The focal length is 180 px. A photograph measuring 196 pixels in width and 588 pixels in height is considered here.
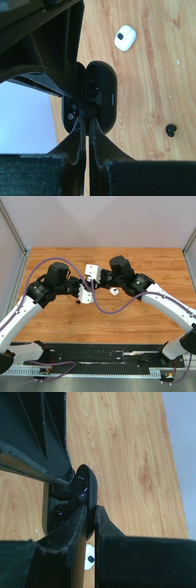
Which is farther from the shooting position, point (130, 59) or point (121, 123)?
point (121, 123)

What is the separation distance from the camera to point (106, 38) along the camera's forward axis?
47.1 centimetres

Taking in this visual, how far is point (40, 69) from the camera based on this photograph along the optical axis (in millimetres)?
80

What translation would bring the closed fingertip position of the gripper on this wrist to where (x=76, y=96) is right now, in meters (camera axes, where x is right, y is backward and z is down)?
(-0.010, -0.008, -0.020)

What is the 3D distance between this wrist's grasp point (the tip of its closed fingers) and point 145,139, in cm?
31.3

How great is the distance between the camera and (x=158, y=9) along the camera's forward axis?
36.9 cm

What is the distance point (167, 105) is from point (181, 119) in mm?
40

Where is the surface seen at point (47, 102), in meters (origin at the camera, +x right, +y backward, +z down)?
(-0.201, -0.688, 0.018)

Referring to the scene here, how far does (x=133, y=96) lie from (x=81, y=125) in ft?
1.088

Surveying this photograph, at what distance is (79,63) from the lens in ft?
0.523

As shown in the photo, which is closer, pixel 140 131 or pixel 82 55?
pixel 140 131

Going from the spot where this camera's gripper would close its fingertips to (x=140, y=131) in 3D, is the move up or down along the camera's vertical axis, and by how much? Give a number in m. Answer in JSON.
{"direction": "down", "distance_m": 0.063}

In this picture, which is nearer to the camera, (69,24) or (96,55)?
(69,24)

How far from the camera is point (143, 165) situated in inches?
1.34

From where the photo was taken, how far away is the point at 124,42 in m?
0.408

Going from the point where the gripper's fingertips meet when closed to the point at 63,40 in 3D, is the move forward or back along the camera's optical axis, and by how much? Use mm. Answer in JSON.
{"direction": "back", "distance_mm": 38}

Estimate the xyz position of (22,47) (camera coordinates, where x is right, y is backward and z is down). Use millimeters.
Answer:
(-32, -72, -21)

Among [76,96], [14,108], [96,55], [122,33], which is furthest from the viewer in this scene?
[14,108]

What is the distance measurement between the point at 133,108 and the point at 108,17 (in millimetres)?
241

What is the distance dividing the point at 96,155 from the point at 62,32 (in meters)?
0.077

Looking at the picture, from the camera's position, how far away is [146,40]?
1.298ft

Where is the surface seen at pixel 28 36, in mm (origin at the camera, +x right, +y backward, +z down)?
(-29, -73, -26)

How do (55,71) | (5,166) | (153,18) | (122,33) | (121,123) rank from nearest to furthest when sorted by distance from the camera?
(5,166) → (55,71) → (153,18) → (122,33) → (121,123)

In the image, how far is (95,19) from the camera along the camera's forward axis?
0.487 metres

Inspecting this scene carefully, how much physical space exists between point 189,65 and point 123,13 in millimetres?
198

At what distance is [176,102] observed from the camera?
368 millimetres

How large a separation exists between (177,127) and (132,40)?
21.3 cm
